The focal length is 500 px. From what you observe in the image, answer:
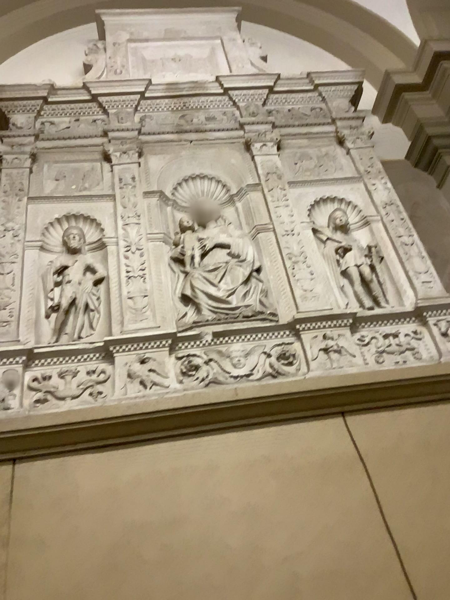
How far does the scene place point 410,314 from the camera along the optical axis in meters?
2.26

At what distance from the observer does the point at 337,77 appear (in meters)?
3.19

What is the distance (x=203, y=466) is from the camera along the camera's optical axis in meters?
1.76

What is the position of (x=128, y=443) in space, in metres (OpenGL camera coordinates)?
(-0.35, -0.52, -1.79)

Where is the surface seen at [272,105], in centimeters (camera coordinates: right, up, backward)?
(29, 120, -311)

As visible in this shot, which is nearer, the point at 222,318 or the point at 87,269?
the point at 222,318

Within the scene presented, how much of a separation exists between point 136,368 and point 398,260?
1378 millimetres

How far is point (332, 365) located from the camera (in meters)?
2.04

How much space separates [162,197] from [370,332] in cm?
129

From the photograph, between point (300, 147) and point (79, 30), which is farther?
point (79, 30)

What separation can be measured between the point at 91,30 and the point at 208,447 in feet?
11.1

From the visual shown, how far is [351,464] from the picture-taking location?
180 cm

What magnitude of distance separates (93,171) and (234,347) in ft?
4.40

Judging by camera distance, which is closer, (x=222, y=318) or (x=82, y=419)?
(x=82, y=419)

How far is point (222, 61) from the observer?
3324 mm

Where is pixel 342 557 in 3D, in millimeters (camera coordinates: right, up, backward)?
(377, -841, -1623)

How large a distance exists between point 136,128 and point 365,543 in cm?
243

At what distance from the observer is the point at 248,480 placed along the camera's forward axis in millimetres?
1746

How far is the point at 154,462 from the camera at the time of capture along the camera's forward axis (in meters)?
1.76

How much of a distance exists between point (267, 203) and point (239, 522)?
1.58m

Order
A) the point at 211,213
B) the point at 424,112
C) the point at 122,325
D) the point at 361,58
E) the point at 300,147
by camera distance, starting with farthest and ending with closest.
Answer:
the point at 361,58 > the point at 424,112 > the point at 300,147 > the point at 211,213 > the point at 122,325

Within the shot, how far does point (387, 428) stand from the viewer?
6.20ft

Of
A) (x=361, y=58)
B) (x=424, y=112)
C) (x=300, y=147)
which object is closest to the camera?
(x=300, y=147)
